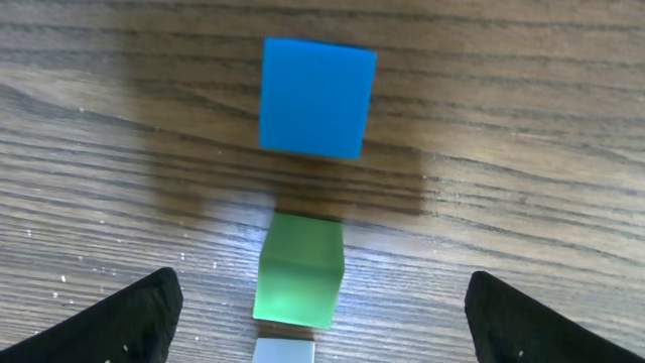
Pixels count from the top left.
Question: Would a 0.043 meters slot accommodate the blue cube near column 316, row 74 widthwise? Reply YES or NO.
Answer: YES

